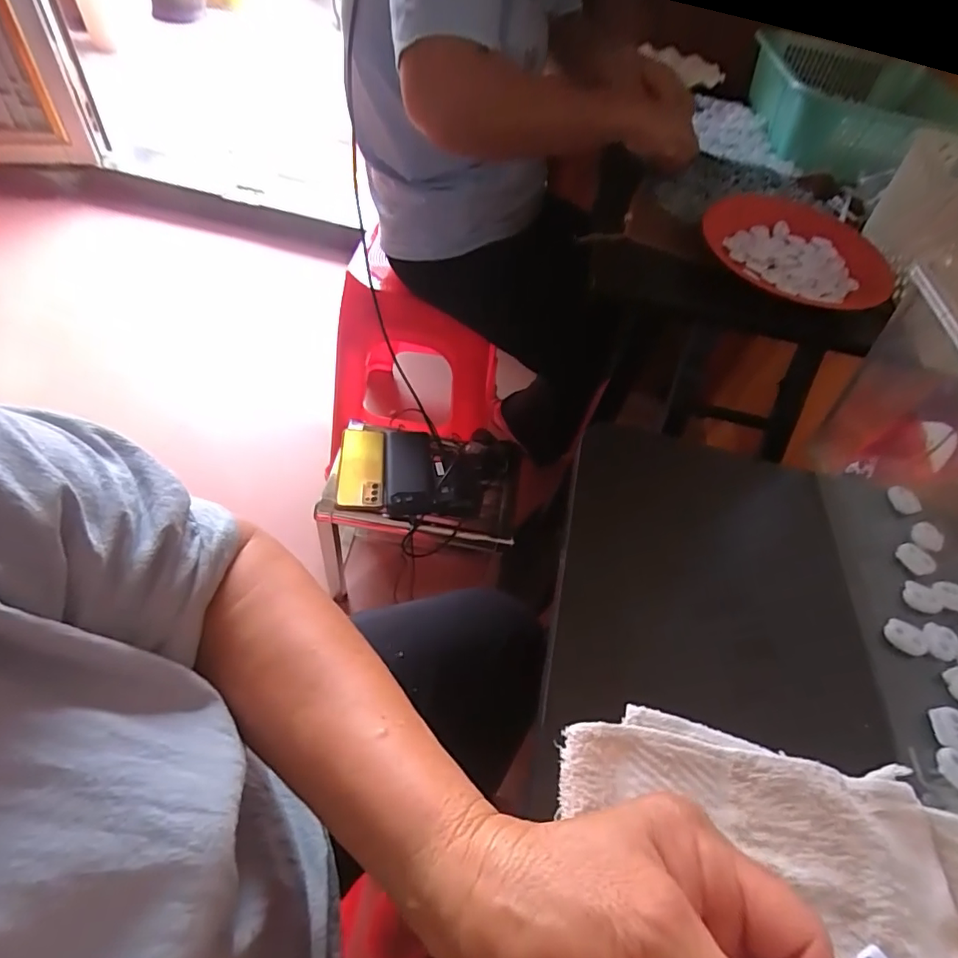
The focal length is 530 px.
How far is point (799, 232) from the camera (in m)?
0.571
